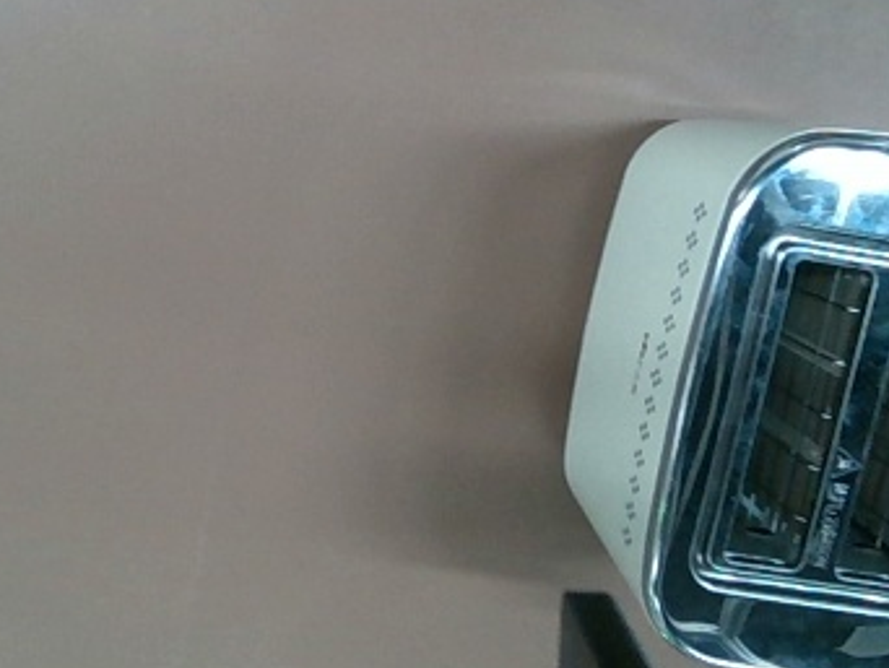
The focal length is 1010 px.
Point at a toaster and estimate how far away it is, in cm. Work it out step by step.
Pixel: (820, 308)
Endpoints: (731, 667), (865, 130)
Size in pixels = sqrt((865 - 731)**2 + (667 - 130)**2) = 553 px
Actual size ~ 24.4 cm
Distance from the camera = focal length * actual size / size in pixels = 1010 * 24.4 / 553 = 44.6 cm
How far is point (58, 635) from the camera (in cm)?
63.9
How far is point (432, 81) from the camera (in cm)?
58.7
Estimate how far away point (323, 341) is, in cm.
61.1
